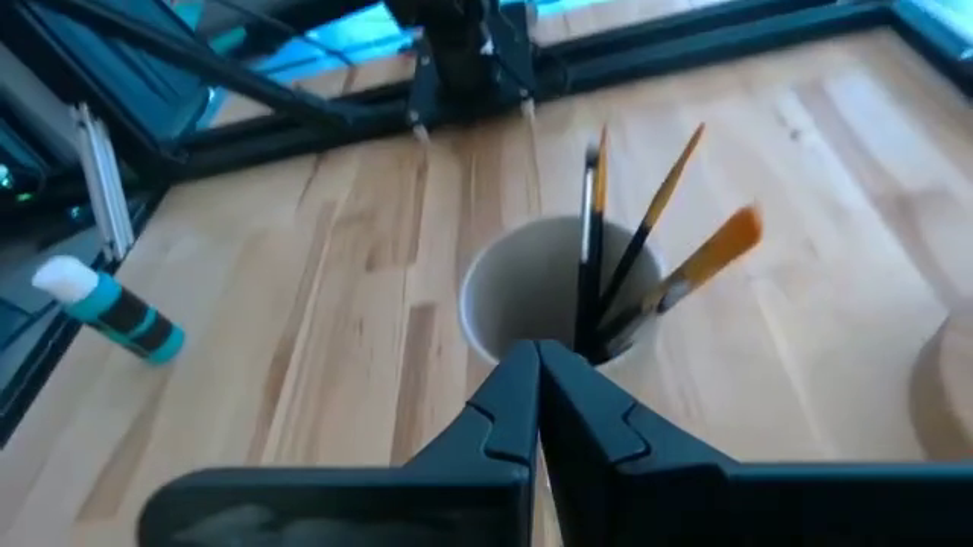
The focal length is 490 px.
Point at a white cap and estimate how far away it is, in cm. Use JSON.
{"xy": [66, 278], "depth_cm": 31.8}
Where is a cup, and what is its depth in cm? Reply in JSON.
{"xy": [519, 289], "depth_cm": 23.3}
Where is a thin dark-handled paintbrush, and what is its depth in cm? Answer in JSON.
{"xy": [586, 265], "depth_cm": 21.9}
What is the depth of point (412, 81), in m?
0.514
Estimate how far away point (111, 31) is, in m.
0.422
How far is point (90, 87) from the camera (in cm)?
46.4
